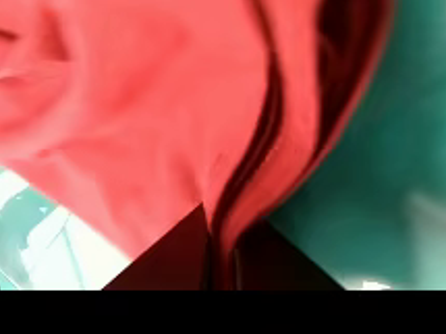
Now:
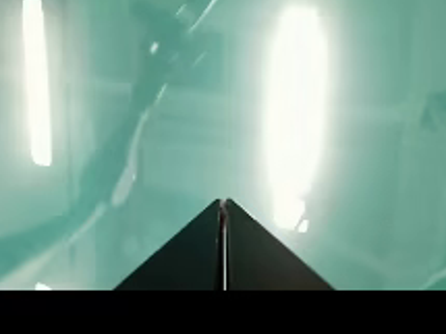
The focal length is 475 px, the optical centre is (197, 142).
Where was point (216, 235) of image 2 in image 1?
on the gripper
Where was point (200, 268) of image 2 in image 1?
on the gripper
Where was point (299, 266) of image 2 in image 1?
on the gripper
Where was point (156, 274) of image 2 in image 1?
on the gripper
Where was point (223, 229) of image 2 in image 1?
on the gripper
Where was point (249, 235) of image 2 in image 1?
on the gripper
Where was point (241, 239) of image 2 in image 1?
on the gripper
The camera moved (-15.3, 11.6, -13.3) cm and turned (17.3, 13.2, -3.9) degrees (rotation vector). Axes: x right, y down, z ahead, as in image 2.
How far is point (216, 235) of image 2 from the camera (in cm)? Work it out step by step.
Match in image 1: it moves with the camera, so can't triangulate
Depth: about 13.5 cm
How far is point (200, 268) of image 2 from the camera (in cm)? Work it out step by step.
Match in image 1: it moves with the camera, so can't triangulate
Depth: about 11.3 cm
